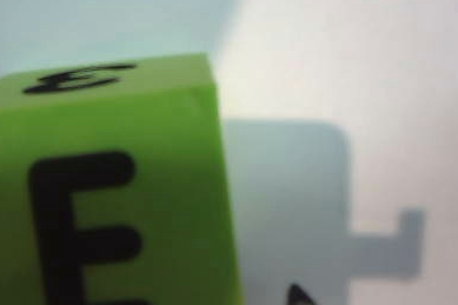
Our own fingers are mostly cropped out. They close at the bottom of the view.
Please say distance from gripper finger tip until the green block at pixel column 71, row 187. It's 2.7 cm.
